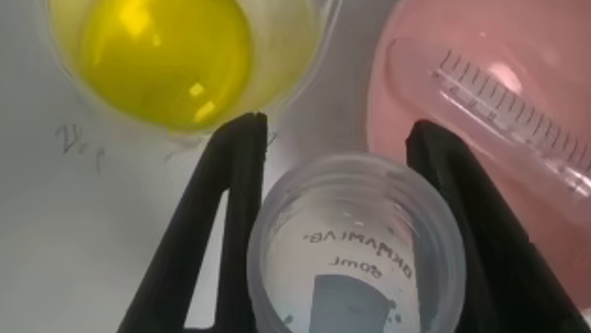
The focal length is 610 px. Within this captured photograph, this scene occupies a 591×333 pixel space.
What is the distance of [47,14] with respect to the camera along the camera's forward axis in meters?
0.245

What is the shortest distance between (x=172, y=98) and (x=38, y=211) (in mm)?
72

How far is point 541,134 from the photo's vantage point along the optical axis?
10.70 inches

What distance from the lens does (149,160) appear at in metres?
0.261

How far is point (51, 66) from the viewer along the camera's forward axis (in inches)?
9.86

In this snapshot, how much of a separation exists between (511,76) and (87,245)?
203 mm

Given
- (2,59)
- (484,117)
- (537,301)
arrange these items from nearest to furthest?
(537,301)
(2,59)
(484,117)

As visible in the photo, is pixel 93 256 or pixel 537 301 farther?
pixel 93 256

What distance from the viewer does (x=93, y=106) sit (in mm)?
254

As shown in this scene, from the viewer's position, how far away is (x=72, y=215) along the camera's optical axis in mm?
254

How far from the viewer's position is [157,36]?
25.8 centimetres

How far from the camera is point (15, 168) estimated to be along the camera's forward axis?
248 mm

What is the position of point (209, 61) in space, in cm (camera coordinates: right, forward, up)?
(-3.7, 26.4, 4.6)

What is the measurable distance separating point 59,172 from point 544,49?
0.219m

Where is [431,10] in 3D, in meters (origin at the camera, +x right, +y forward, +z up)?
(0.058, 0.261, 0.067)

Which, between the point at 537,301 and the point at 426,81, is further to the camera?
the point at 426,81

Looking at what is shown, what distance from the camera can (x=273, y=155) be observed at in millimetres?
275

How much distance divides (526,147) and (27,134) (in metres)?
0.214

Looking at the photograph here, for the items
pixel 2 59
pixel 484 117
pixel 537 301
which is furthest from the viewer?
pixel 484 117

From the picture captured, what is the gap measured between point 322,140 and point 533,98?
99 mm

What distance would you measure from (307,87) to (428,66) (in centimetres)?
5.4

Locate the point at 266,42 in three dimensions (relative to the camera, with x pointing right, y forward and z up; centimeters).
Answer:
(-1.3, 27.0, 5.5)
